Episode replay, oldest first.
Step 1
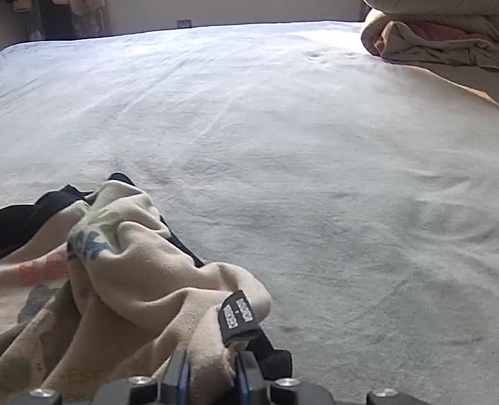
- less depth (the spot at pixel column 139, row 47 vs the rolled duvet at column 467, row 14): the rolled duvet at column 467, row 14
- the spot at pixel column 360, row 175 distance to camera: 0.48 metres
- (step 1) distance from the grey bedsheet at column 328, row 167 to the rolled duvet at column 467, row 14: 0.65 metres
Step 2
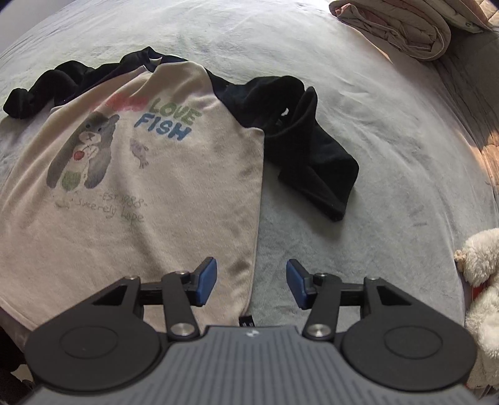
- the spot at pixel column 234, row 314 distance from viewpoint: 0.20 metres
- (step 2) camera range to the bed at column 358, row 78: 0.41 metres
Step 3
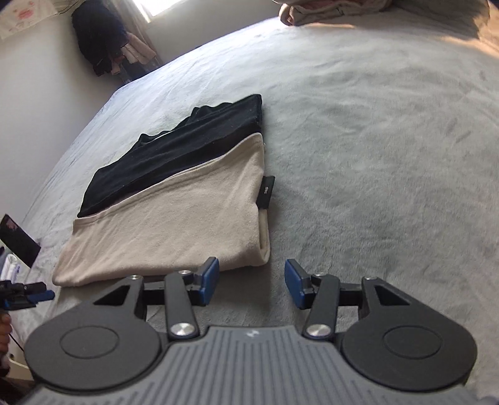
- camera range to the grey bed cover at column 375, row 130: 0.23 metres
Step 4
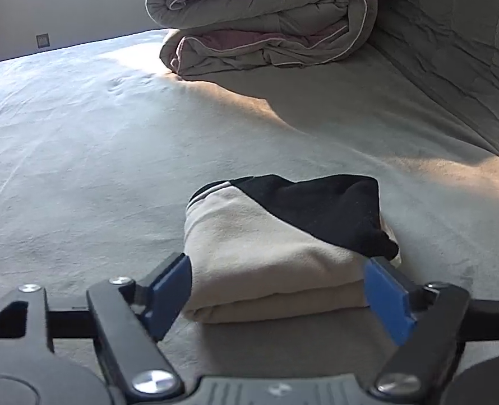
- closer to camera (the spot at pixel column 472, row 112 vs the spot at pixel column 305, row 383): the spot at pixel column 305, row 383
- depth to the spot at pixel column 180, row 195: 0.53 metres
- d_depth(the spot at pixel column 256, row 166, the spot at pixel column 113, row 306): 0.48 metres
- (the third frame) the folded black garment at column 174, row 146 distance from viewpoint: 0.36 metres
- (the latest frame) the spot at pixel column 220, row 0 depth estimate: 0.84 metres
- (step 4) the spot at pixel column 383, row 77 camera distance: 0.77 metres
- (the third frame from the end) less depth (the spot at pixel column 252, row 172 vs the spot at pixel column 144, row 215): the spot at pixel column 144, row 215
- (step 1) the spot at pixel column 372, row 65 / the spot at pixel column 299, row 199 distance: 0.57 metres
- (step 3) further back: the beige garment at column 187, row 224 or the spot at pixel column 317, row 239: the beige garment at column 187, row 224
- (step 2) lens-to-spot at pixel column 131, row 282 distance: 0.08 metres
